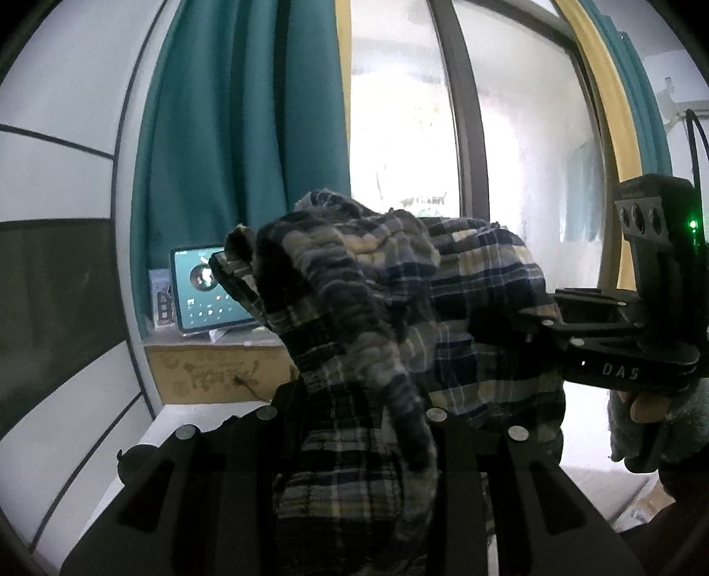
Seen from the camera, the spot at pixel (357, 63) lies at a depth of 0.591 meters.
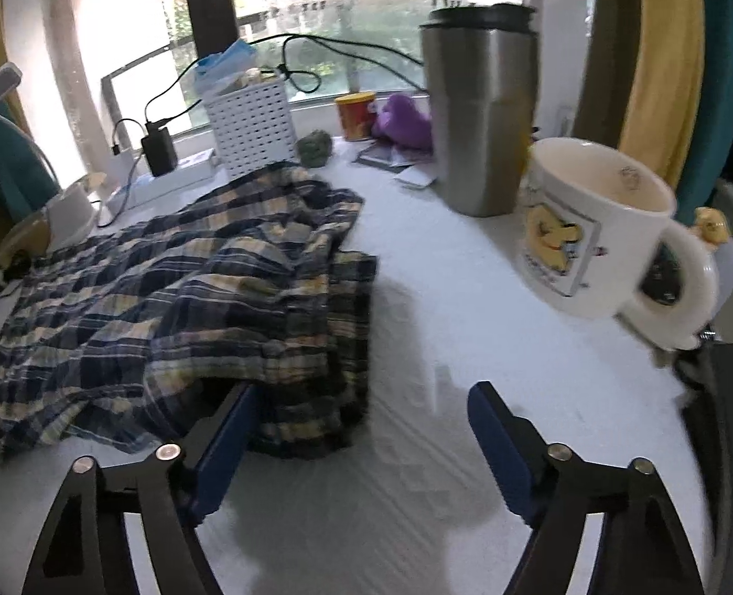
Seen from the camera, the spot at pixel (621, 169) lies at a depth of 0.157 meters.
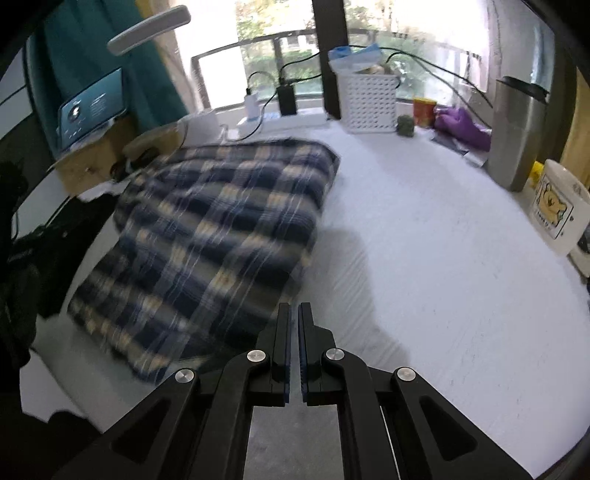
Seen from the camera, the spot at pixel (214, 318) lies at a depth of 0.132 meters.
